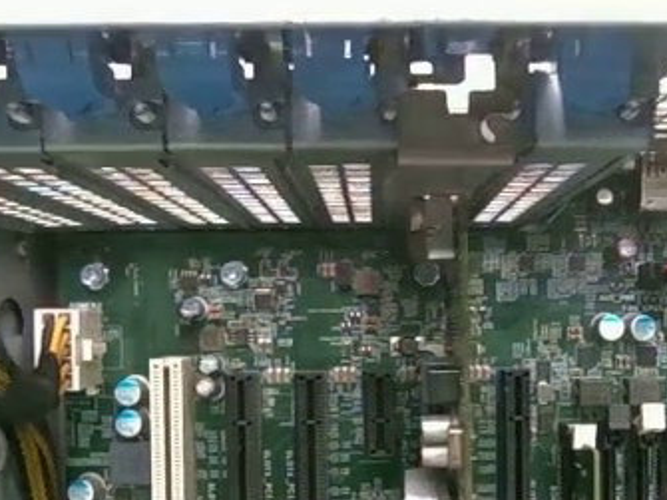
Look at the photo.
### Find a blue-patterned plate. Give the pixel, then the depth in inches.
not in this picture

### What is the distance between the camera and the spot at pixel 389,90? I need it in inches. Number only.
5.3

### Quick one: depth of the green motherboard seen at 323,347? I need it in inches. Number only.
9.5

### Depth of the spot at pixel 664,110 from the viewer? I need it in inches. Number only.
7.2

